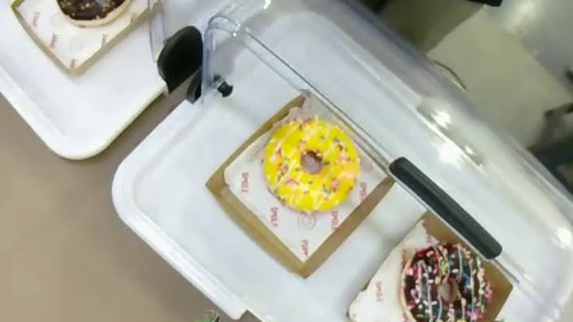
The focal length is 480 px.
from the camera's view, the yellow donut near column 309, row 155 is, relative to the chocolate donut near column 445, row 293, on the left.
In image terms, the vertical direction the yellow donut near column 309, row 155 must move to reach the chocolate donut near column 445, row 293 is down.
